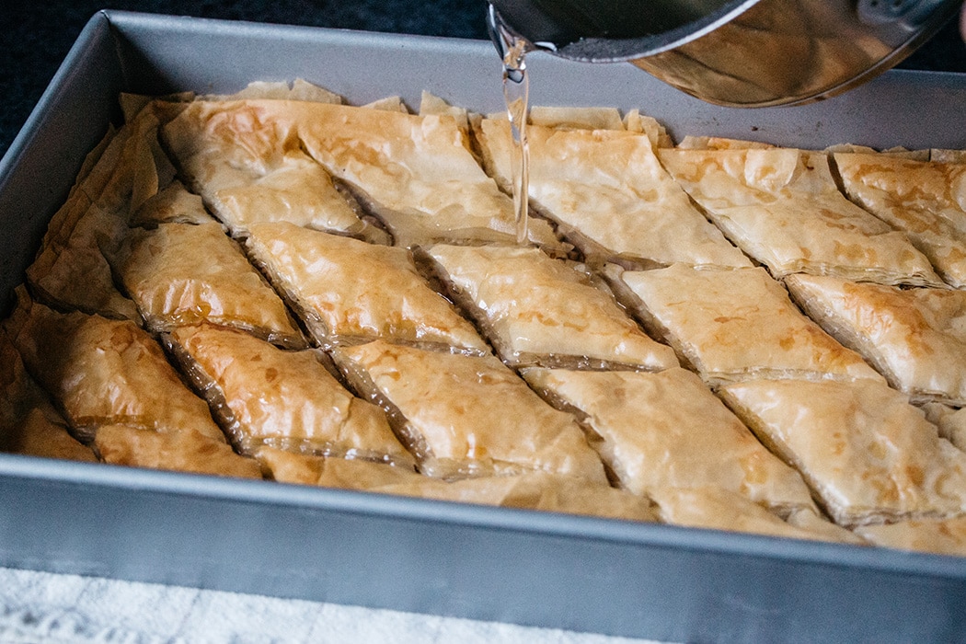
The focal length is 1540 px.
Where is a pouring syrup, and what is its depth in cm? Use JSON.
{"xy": [516, 113], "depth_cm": 48.5}
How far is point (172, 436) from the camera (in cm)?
42.4
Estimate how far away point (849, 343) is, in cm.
47.0
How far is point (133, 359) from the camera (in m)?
0.442
